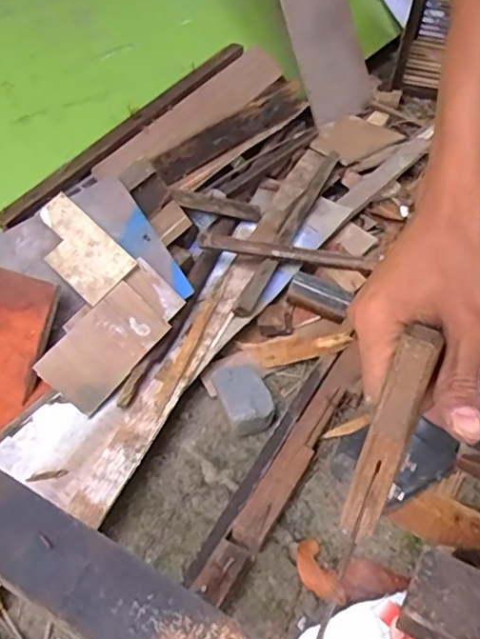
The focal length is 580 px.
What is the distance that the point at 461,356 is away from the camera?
0.943ft

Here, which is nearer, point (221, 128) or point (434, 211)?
point (434, 211)

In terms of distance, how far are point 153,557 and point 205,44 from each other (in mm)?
1122

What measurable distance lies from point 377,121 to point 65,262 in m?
1.056

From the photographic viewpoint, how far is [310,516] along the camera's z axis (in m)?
0.855

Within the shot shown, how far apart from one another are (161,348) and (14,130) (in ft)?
1.633

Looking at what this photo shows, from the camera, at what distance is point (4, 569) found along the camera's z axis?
1.480 feet

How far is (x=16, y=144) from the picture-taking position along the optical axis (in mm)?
1045

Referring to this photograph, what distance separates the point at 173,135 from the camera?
1.214 meters

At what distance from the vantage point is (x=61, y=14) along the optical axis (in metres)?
1.097

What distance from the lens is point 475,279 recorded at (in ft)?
0.954

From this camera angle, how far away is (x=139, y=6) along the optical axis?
124.8cm

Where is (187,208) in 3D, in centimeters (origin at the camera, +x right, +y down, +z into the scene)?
(-10.3, -22.0, 111.2)

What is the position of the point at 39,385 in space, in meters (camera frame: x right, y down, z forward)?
(-0.299, 0.095, 0.886)

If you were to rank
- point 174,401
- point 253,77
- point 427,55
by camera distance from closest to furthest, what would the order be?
point 174,401
point 253,77
point 427,55

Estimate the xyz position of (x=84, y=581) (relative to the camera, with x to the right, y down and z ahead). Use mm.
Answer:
(-111, 186, 442)

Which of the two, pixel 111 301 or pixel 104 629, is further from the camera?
pixel 111 301

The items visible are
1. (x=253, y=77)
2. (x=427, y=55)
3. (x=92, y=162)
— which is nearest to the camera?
(x=92, y=162)

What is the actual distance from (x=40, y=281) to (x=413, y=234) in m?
0.686

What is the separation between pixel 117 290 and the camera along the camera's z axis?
3.025ft

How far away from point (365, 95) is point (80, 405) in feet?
4.507

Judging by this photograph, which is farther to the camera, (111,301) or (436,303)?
(111,301)

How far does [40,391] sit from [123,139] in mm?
542
